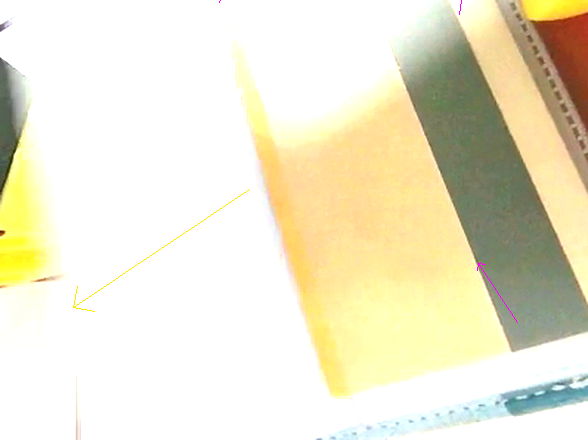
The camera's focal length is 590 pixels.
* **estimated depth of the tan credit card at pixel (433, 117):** 104 millimeters
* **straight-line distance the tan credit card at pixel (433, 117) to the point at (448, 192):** 14 millimeters
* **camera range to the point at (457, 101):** 102 millimeters
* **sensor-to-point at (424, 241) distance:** 104 millimeters
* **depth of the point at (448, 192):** 102 millimeters
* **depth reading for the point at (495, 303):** 97 millimeters
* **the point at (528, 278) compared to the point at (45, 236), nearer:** The point at (528, 278)
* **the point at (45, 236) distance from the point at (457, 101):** 96 millimeters
